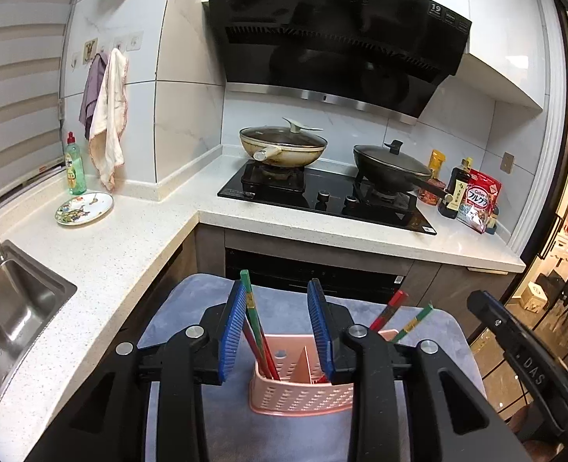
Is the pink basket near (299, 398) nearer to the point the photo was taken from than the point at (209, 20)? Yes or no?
Yes.

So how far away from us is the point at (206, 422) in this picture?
10.0 inches.

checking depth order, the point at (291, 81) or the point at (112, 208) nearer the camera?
The point at (112, 208).

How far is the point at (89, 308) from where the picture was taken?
12.0 inches.

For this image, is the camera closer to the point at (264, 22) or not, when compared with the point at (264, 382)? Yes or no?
No.

